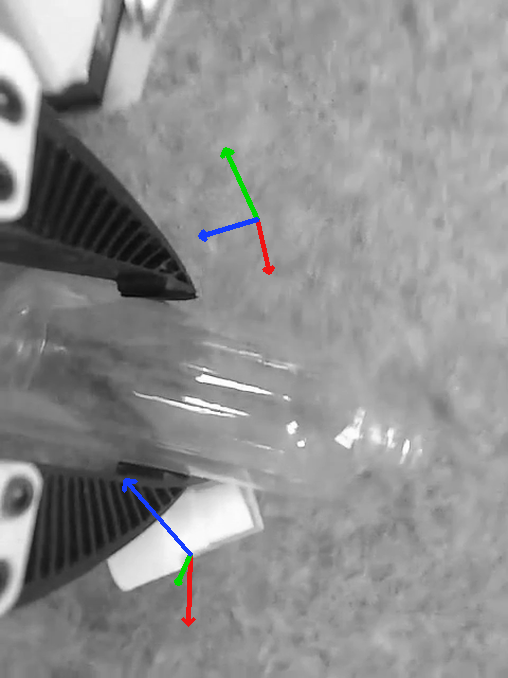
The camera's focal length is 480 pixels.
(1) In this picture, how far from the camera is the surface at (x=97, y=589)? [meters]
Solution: 0.145 m.
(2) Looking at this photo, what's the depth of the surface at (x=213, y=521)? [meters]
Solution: 0.144 m.
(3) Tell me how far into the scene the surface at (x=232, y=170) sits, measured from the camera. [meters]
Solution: 0.148 m.
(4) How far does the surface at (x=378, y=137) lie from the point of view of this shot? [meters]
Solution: 0.156 m.
